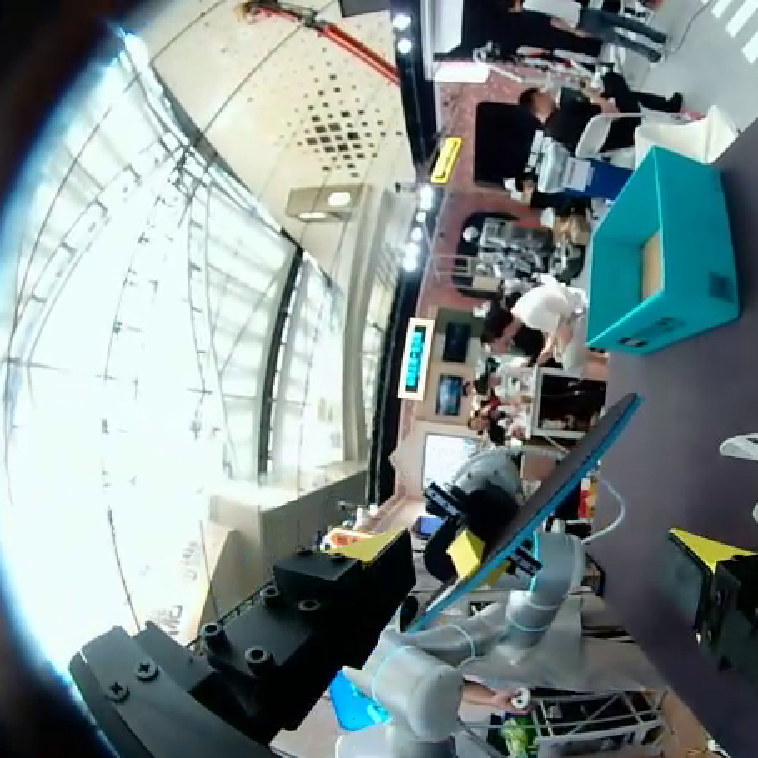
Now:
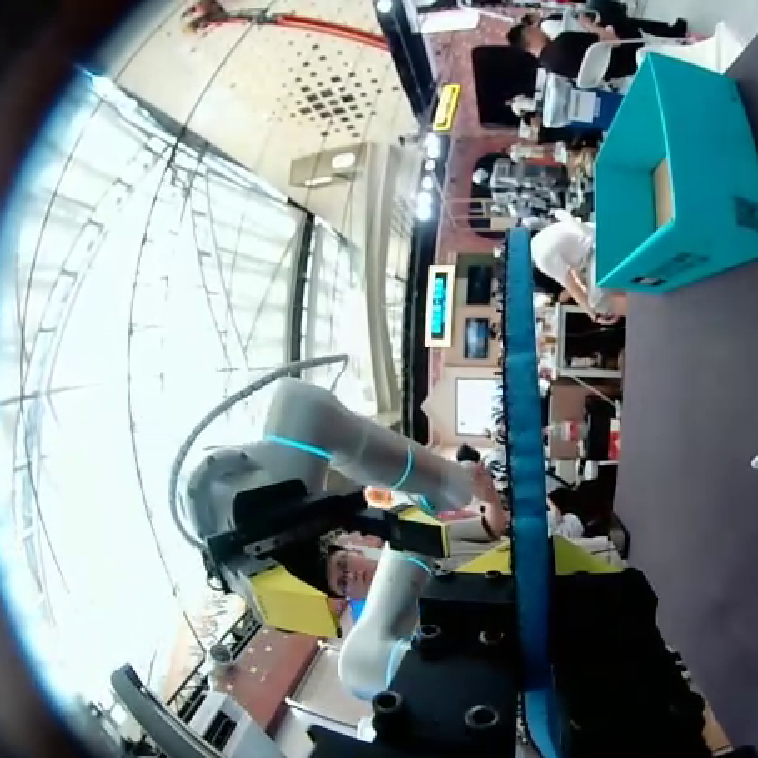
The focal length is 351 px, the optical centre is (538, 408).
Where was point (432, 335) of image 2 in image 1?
[406, 388]
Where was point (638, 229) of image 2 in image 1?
[626, 296]
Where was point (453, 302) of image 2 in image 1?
[430, 357]
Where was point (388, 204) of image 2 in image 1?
[376, 250]
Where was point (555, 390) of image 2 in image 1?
[527, 450]
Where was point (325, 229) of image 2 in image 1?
[312, 266]
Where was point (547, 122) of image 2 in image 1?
[541, 187]
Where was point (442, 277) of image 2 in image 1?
[421, 330]
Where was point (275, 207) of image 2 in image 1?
[268, 235]
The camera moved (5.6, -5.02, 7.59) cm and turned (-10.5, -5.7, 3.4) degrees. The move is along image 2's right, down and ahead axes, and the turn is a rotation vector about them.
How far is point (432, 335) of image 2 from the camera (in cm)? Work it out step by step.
In image 1: (406, 388)
Lens distortion: too large to triangulate
Estimated depth ≈ 664.8 cm
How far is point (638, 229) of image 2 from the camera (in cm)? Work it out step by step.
In image 1: (626, 296)
Lens distortion: too large to triangulate
Estimated depth ≈ 63.3 cm
